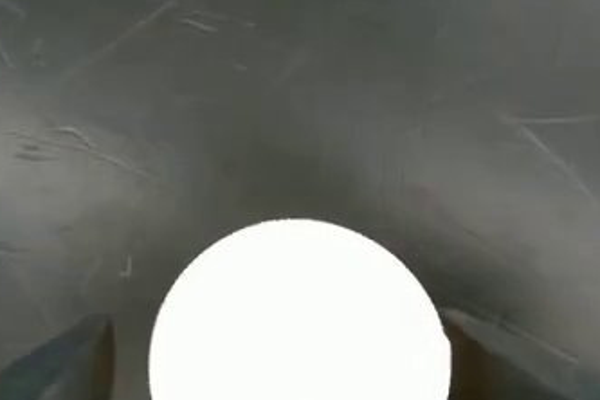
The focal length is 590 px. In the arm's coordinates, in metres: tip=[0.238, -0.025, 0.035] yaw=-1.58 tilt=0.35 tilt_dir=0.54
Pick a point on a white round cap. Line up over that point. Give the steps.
White round cap: pixel (300, 370)
Where the gripper would land: (284, 343)
Gap right in the picture: about 0.005 m
Gap up in the picture: about 0.000 m
Picture right, in the arm's axes = (cos(yaw), sin(yaw)) = (cos(-1.58), sin(-1.58)) = (-0.009, -1.000)
Picture up, in the arm's axes = (-sin(yaw), cos(yaw)) = (1.000, -0.009)
Move = gap right * picture right + gap up * picture up = 0.005 * (-0.009, -1.000) + 0.000 * (1.000, -0.009) = (0.000, -0.005) m
New position = tip + move = (0.238, -0.025) + (0.000, -0.005) = (0.238, -0.030) m
Distance to move = sqrt(0.000^2 + (-0.005)^2) = 0.005 m
Lined up before moving (within 0.02 m)? 0.005 < 0.02, so yes
